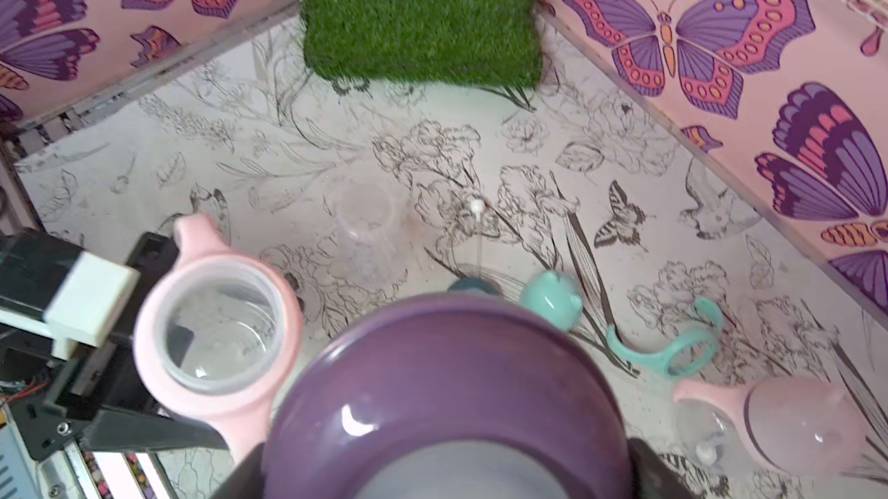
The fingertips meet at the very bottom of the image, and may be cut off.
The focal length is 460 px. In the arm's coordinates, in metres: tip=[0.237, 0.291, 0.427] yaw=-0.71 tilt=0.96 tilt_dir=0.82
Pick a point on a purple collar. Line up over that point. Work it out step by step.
Purple collar: at (441, 372)
Where the gripper would land: (450, 469)
Error right in the image ≈ -0.004 m
Error up in the image ≈ 0.012 m
Image right, in the arm's axes = (cos(yaw), sin(yaw)) = (cos(-0.71), sin(-0.71)) = (0.758, -0.652)
Image up, in the arm's axes = (-sin(yaw), cos(yaw)) = (0.652, 0.758)
Move = error right × image right + error up × image up = -0.004 × (0.758, -0.652) + 0.012 × (0.652, 0.758) = (0.005, 0.012) m
Goal = tip + move = (0.237, 0.291) + (0.005, 0.012) = (0.242, 0.303) m
Distance to move = √(0.005² + 0.012²) = 0.013 m
Lined up to begin with (within 0.02 m)? 0.013 < 0.02, so yes
